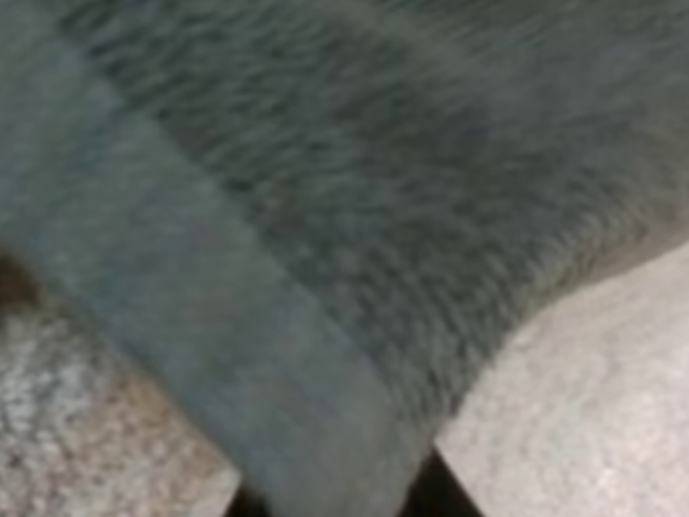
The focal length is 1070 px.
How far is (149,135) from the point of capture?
4.09 inches

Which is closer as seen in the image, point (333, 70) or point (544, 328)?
point (333, 70)

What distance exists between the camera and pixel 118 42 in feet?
0.328

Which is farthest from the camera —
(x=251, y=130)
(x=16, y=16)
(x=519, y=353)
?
(x=519, y=353)

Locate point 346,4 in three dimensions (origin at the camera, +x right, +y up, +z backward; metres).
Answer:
(0.000, 0.029, -0.119)

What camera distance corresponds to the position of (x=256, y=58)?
0.111 meters

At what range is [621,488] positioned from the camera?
20.6 centimetres

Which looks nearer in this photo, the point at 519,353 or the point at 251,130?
the point at 251,130

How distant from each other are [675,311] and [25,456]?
133mm

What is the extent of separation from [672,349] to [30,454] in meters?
0.132

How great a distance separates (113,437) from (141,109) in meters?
0.044

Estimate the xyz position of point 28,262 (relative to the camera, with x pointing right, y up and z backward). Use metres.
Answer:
(-0.028, 0.000, -0.095)

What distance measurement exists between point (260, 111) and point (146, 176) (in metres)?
0.016

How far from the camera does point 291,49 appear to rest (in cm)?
11.4

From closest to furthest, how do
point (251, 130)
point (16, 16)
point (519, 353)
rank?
point (16, 16), point (251, 130), point (519, 353)

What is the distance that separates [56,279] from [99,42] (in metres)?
0.022

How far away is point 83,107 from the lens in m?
0.098

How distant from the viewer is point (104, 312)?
10.1 cm

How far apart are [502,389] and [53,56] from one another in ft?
0.305

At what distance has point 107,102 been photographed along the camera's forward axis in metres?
0.100

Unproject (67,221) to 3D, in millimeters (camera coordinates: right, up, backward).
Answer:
(-25, 3, -97)

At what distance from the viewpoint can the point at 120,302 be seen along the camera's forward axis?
10.2 centimetres

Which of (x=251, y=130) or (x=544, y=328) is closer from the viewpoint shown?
(x=251, y=130)
